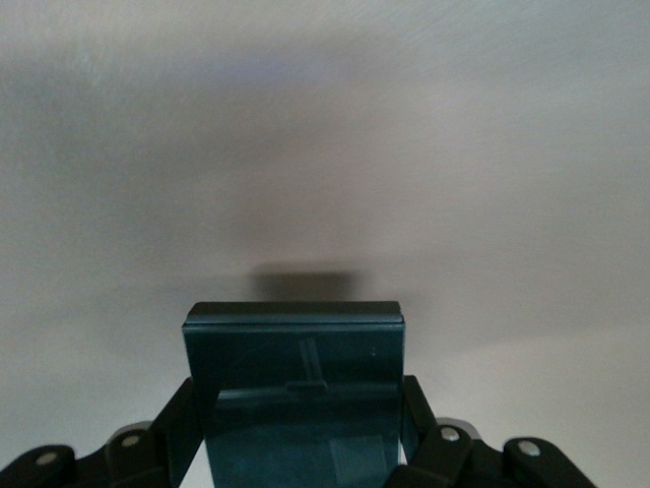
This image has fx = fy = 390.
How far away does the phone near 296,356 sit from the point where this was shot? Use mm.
Roughly 124 millimetres.

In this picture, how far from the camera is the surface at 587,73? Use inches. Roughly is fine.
Around 5 inches.

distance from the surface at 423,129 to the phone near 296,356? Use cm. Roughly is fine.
8 centimetres

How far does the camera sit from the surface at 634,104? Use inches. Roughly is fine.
It's roughly 5 inches from the lens.

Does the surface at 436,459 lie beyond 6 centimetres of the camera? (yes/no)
Yes.

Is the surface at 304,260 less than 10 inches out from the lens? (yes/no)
Yes.

